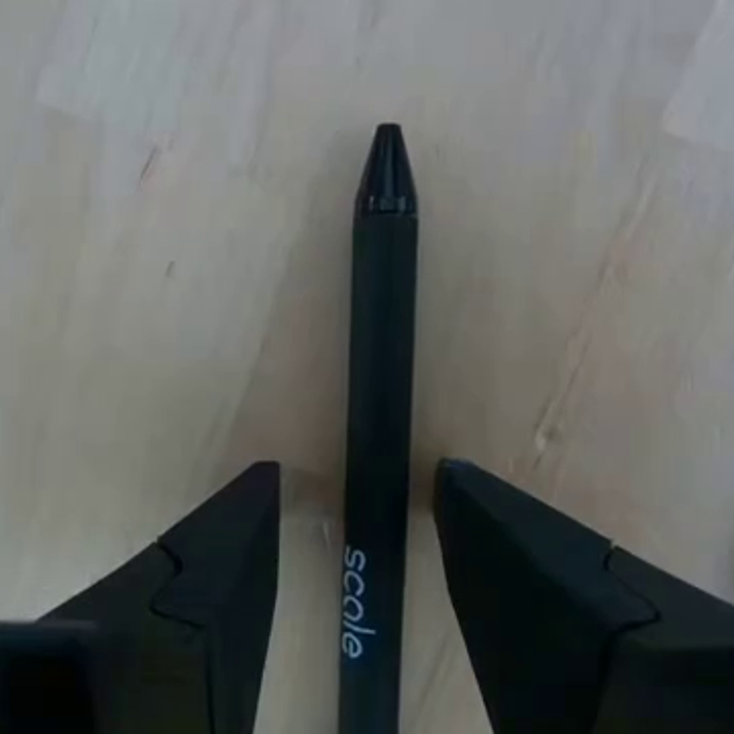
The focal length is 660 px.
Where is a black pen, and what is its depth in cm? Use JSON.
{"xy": [378, 349], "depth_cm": 10.6}
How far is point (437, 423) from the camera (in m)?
0.12
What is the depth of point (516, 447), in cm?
11.6
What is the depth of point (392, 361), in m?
0.11
